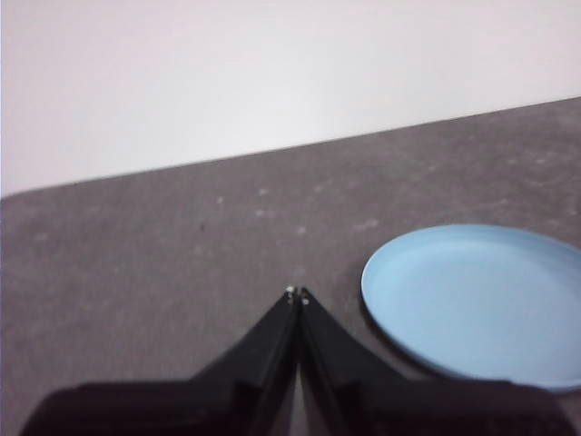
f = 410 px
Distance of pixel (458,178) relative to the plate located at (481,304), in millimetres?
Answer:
Approx. 288 mm
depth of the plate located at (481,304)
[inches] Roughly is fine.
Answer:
Approx. 14 in
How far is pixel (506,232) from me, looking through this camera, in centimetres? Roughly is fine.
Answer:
Approx. 41 cm
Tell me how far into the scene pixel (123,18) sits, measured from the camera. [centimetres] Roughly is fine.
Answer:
Approx. 65 cm
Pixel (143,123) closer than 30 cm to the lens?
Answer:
Nope
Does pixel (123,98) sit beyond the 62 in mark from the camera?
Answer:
Nope
